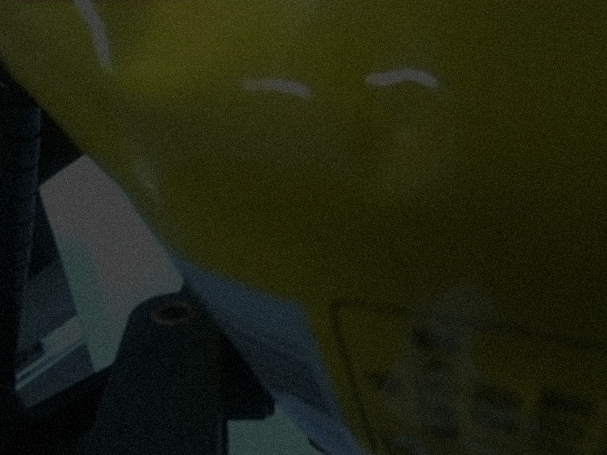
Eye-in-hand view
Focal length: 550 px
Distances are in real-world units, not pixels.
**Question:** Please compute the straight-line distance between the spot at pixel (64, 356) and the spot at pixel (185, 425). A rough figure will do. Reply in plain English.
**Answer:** distance from the spot at pixel (64, 356) to the spot at pixel (185, 425) is roughly 1.3 m

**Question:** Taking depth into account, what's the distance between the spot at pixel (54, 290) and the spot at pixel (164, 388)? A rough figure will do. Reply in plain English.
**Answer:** Going straight from the spot at pixel (54, 290) to the spot at pixel (164, 388) covers 1.4 m.

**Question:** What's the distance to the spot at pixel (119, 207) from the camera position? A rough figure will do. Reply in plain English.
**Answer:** The depth of the spot at pixel (119, 207) is 0.3 m.

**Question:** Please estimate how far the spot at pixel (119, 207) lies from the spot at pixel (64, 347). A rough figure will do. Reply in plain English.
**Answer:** The actual distance between the spot at pixel (119, 207) and the spot at pixel (64, 347) is close to 1.0 m.

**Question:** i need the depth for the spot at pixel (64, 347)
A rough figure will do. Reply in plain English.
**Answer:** The distance from the camera to the spot at pixel (64, 347) comes out to 1.2 m.

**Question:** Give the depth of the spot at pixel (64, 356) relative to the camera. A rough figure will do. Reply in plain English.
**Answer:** From the lens, the spot at pixel (64, 356) is about 1.2 m away.

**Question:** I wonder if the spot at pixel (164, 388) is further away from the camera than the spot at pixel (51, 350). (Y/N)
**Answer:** N

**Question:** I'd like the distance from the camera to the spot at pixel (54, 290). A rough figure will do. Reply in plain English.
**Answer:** The spot at pixel (54, 290) is at a depth of 1.4 m.

